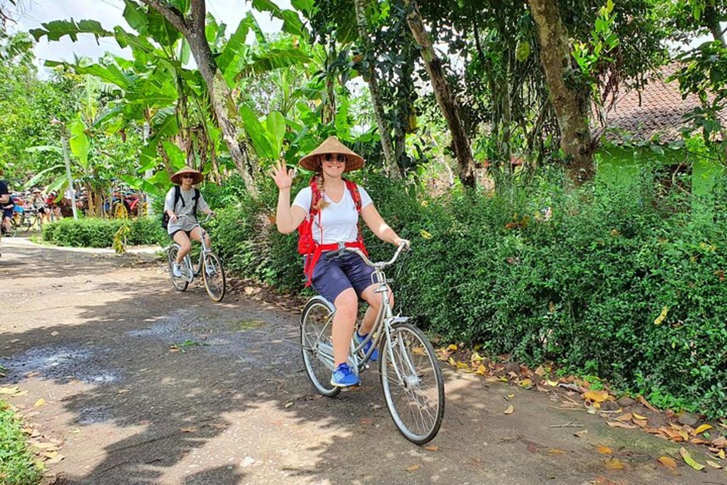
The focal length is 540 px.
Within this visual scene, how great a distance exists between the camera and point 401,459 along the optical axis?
3.14m

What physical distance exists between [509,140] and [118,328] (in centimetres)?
542

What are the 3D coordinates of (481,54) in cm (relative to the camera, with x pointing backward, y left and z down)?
(-742, -163, -260)

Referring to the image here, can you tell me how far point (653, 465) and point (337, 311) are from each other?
6.85 feet

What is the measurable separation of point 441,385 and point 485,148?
526 cm

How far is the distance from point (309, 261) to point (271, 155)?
5.94 meters

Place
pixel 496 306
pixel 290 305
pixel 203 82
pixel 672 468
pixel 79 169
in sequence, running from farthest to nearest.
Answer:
pixel 79 169
pixel 203 82
pixel 290 305
pixel 496 306
pixel 672 468

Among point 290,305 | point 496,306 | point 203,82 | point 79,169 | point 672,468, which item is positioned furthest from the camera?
point 79,169

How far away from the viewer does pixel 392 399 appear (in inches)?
138

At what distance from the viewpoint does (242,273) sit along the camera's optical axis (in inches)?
342

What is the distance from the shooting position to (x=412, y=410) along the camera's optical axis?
3459 millimetres

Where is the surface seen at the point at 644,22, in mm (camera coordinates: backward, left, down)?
(-7023, -3692, -2889)

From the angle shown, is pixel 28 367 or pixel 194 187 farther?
pixel 194 187

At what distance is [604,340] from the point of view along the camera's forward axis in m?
3.91

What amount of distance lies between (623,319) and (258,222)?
557 centimetres

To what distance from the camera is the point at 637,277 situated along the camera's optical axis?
12.2ft

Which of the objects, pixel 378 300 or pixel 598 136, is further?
pixel 598 136

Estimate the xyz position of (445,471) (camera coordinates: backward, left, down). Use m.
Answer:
(-3.01, -0.46, 1.29)

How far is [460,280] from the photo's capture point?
493 centimetres

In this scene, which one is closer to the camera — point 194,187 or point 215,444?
point 215,444

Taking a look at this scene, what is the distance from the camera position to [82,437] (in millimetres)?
3516

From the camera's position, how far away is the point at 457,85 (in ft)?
26.2

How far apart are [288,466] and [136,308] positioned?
4.91 m
